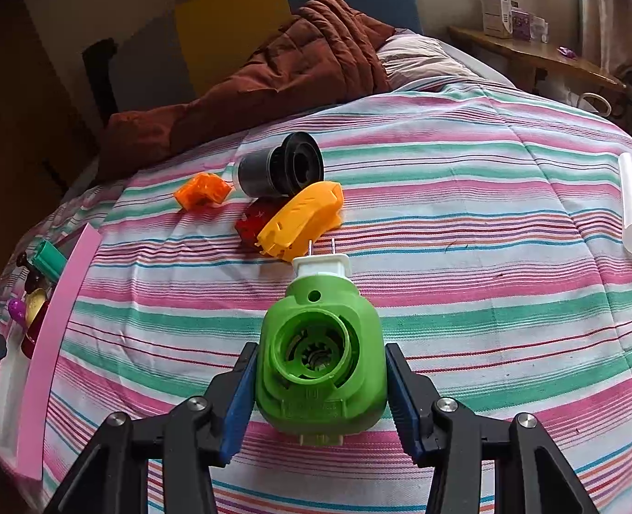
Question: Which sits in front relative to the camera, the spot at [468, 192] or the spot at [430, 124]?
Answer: The spot at [468, 192]

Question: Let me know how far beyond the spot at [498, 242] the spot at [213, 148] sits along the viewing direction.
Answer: 18.5 cm

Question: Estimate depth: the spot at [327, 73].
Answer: 33.0 cm

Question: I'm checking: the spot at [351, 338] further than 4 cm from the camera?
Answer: Yes

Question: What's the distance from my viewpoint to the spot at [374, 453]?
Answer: 10.6 cm

